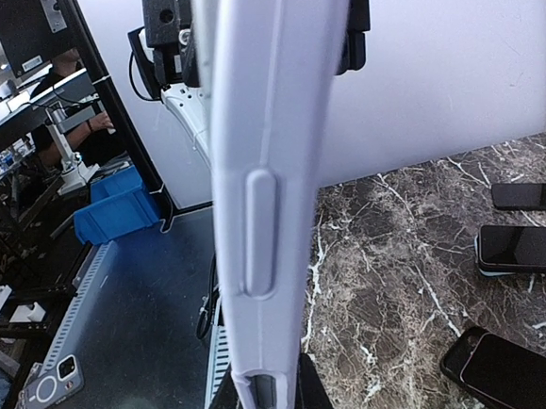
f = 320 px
Could you estimate how far the spot at pixel (409, 324) is from the camera?
~0.368 meters
Please estimate how far the spot at pixel (50, 185) lies from the spot at pixel (39, 271).
~1.418 meters
Estimate how far from the lens the spot at pixel (349, 88) is.
~0.594 meters
What is the direct line distance between the spot at pixel (339, 234) and the spot at pixel (27, 47)?
~0.796 meters
Would you say the spot at pixel (50, 185) lies more than 6.7 meters from where the camera is? Reply YES or NO.
NO
Please report the distance between the lens and the spot at pixel (339, 234).
~0.543 meters
